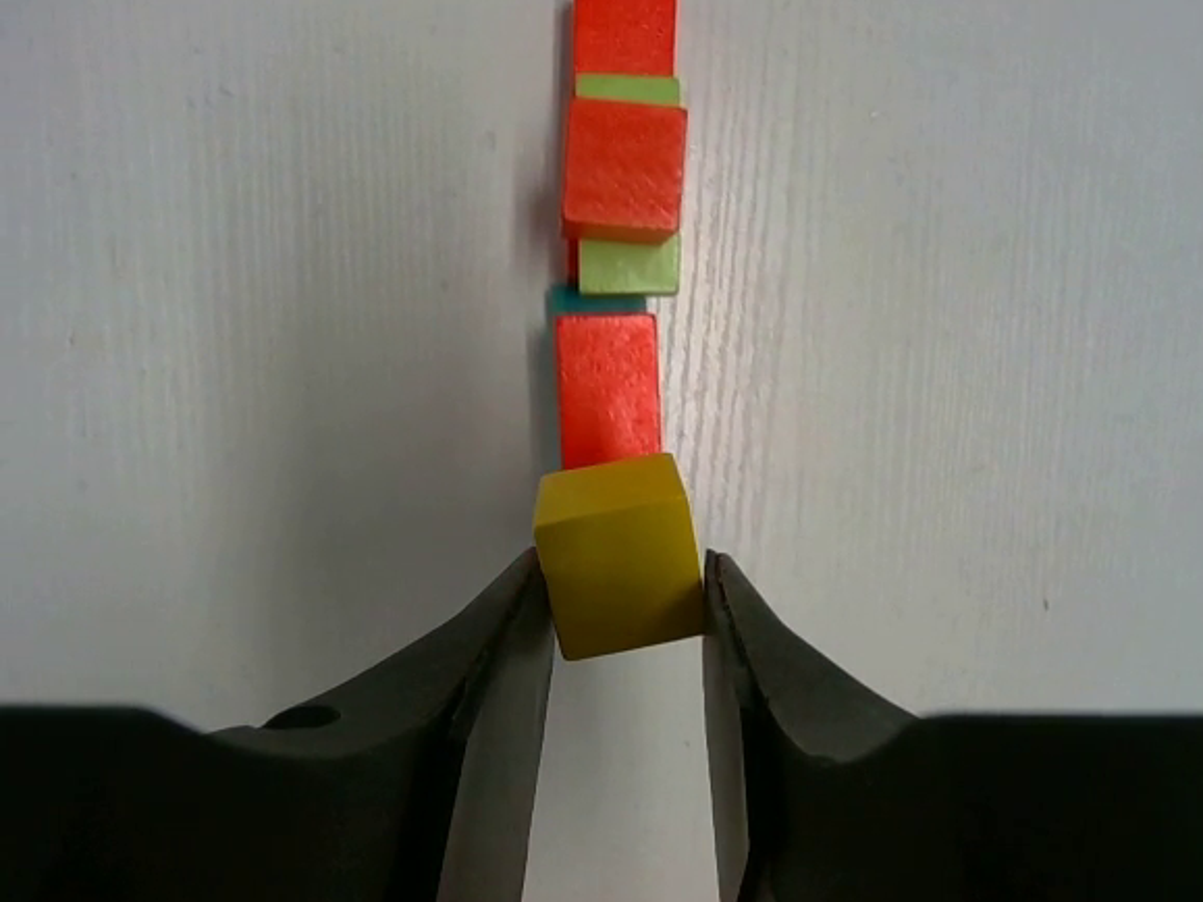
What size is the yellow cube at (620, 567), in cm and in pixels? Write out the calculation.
Real size ≈ 3.2 cm
Edge pixels: (600, 465), (636, 647)
Apparent size = √((636 − 600)² + (647 − 465)²) = 186 px
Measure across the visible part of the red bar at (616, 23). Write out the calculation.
Real size ≈ 2.4 cm
Edge pixels: (574, 23), (674, 23)
Apparent size = 674 − 574 = 100 px
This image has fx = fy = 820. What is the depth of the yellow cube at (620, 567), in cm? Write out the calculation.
Distance from the camera = focal length × real size / apparent size = 820 × 3.2 / 186 = 14.1 cm
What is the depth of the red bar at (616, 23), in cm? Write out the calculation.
Distance from the camera = focal length × real size / apparent size = 820 × 2.4 / 100 = 19.7 cm
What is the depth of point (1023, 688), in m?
0.27
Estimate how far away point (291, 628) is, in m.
0.23
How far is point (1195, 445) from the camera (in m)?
0.26
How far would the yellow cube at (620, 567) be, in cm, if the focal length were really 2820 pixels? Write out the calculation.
Distance from the camera = focal length × real size / apparent size = 2820 × 3.2 / 186 = 48.5 cm
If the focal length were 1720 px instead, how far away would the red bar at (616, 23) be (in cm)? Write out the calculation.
Distance from the camera = focal length × real size / apparent size = 1720 × 2.4 / 100 = 41.3 cm
